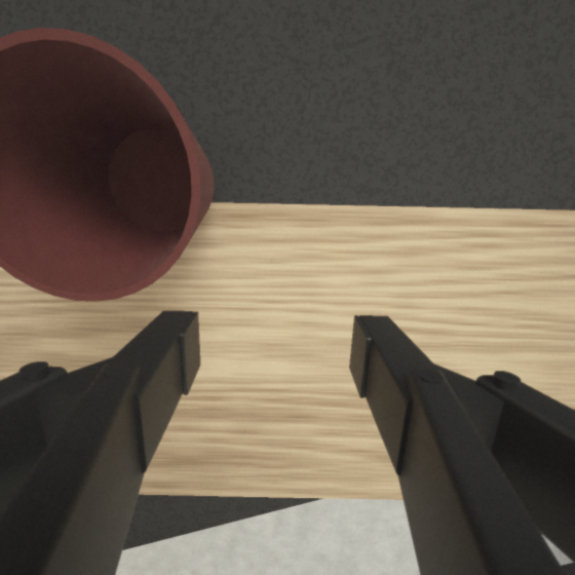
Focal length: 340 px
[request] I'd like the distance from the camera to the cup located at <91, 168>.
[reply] Depth: 176 millimeters.
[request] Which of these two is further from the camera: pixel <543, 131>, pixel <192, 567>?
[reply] Pixel <192, 567> lies farther out.
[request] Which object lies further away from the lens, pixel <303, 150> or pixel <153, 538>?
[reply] It would be pixel <153, 538>.
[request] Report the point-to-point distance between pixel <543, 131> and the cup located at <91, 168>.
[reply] They're about 240 millimeters apart.
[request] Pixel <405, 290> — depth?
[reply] About 211 millimeters.
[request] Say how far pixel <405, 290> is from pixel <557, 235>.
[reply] 92 millimeters
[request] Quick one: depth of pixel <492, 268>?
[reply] The camera is 207 millimeters from pixel <492, 268>.
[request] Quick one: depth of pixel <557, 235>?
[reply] It's roughly 201 millimeters from the lens.
